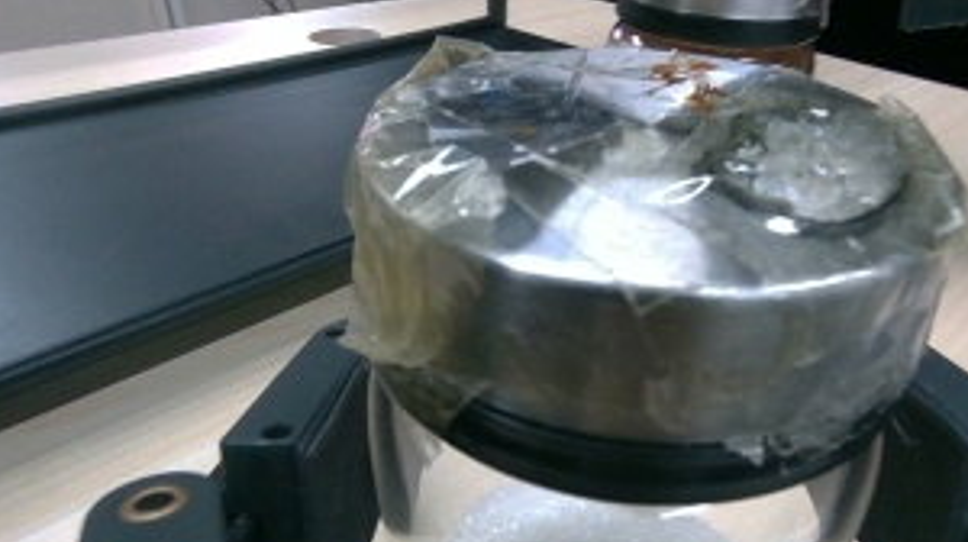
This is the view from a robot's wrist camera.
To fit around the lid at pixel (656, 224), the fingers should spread five centimetres.
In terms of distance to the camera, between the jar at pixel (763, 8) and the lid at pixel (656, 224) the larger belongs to the jar.
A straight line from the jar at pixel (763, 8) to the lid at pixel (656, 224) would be twenty-seven centimetres long.
